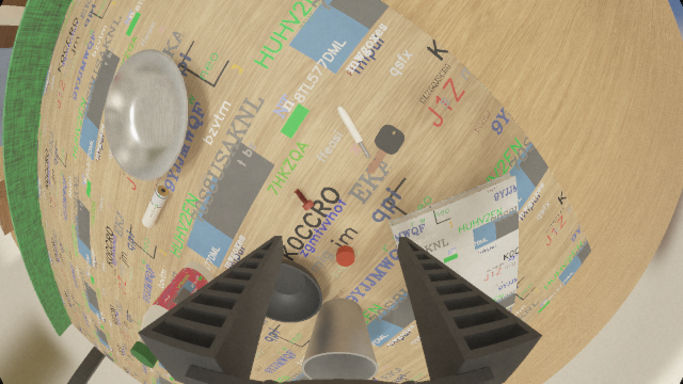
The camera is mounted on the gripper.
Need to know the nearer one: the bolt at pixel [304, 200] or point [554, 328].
bolt at pixel [304, 200]
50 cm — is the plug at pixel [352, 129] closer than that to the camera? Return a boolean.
True
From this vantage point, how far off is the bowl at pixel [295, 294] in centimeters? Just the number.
28.8
